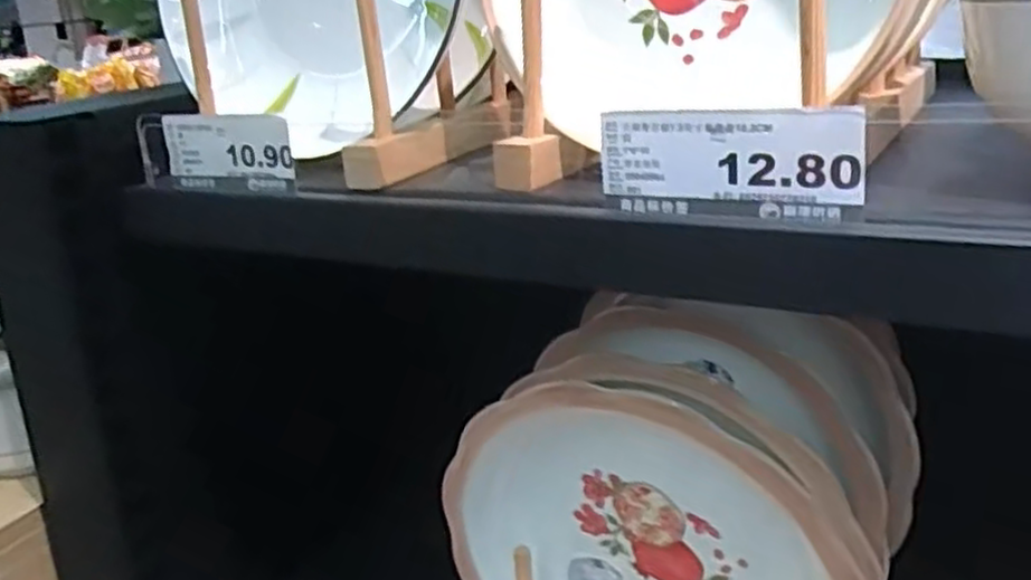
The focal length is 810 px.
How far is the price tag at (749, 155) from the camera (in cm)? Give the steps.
Opposite edges: (600, 155), (866, 155)
Actual span: about 9.4 cm
Span in the image = 866 - 600 = 266 px
Depth = focal length * actual span / span in the image = 810 * 9.4 / 266 = 28.6 cm
